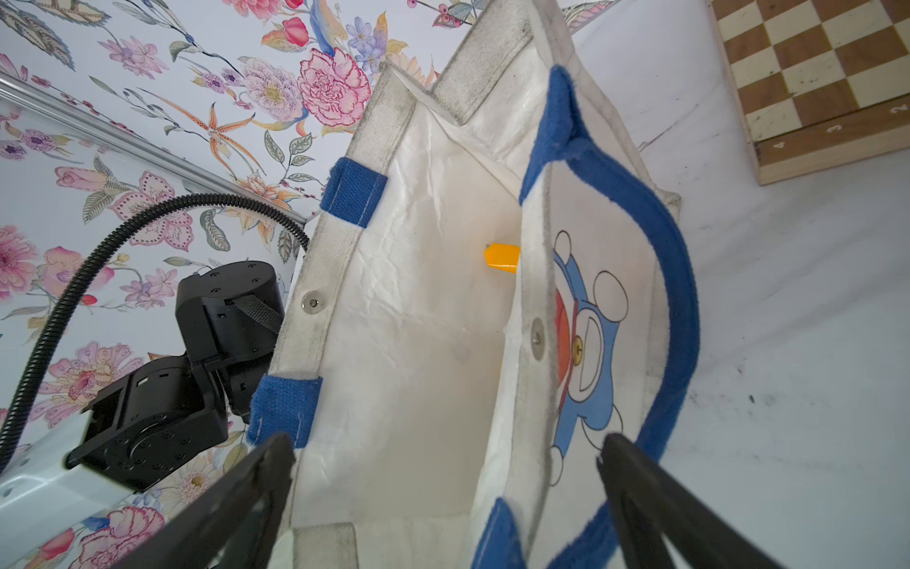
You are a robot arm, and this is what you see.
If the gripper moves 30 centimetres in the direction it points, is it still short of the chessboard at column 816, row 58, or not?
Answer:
no
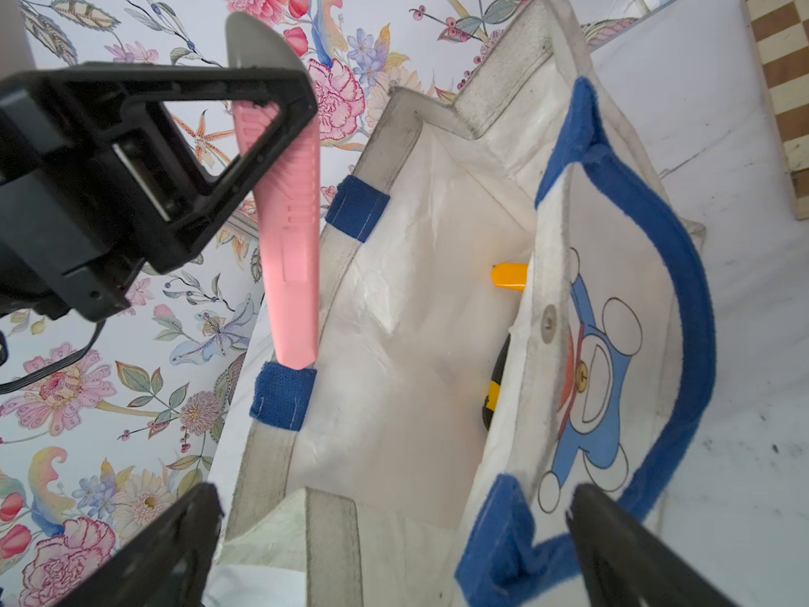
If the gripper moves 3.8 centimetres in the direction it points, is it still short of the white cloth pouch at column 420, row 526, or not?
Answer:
yes
